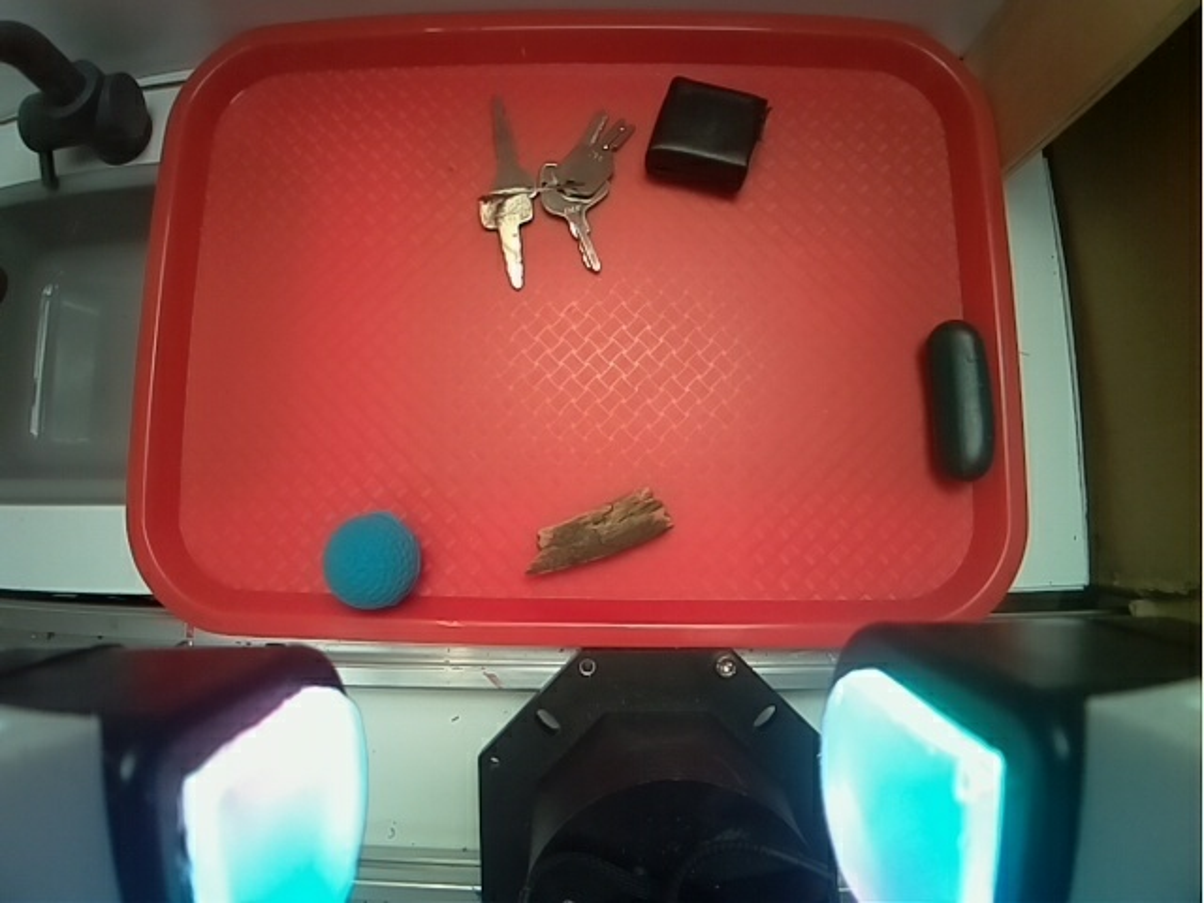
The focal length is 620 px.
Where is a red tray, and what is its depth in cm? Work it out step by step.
Location: (753, 375)
Endpoints: (143, 324), (1012, 332)
Size in pixels = sqrt((1012 - 143)^2 + (332 - 324)^2) = 869 px
Physical size ≈ 43.5 cm
Depth = focal length * physical size / size in pixels = 620 * 43.5 / 869 = 31.0 cm
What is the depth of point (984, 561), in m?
0.287
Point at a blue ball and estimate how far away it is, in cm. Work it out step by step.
Location: (375, 559)
Endpoints: (324, 561), (422, 561)
Size in pixels = 422 - 324 = 98 px
Physical size ≈ 4.4 cm
Depth = focal length * physical size / size in pixels = 620 * 4.4 / 98 = 27.8 cm
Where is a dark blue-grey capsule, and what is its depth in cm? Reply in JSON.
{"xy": [960, 399], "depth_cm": 28.5}
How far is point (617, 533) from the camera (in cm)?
29.4
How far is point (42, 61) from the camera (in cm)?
27.0
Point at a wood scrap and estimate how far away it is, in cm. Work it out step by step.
Location: (604, 531)
Endpoints: (532, 560), (663, 508)
Size in pixels = sqrt((663 - 532)^2 + (560 - 508)^2) = 141 px
Physical size ≈ 6.7 cm
Depth = focal length * physical size / size in pixels = 620 * 6.7 / 141 = 29.5 cm
